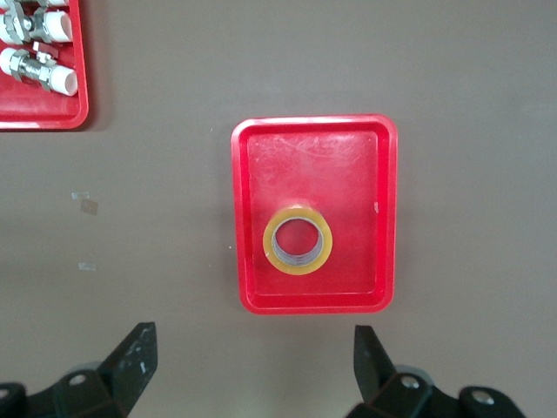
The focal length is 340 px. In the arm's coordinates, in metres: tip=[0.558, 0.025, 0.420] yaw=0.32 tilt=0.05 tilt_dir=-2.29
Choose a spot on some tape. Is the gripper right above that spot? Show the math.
Tape: pixel (298, 266)
Where the gripper would land: (280, 214)
Gap right in the image ≈ 0.027 m
Gap up in the image ≈ -0.086 m
Image right, in the arm's axes = (cos(yaw), sin(yaw)) = (cos(0.32), sin(0.32)) = (0.949, 0.315)
Image up, in the arm's axes = (-sin(yaw), cos(yaw)) = (-0.315, 0.949)
Move = gap right × image right + gap up × image up = 0.027 × (0.949, 0.315) + (-0.086) × (-0.315, 0.949) = (0.053, -0.073) m
Target = tip + move = (0.558, 0.025) + (0.053, -0.073) = (0.611, -0.048) m
Length of the move = √(0.053² + (-0.073)²) = 0.090 m
Lined up (within 0.02 m)? 0.090 ≥ 0.02, so no
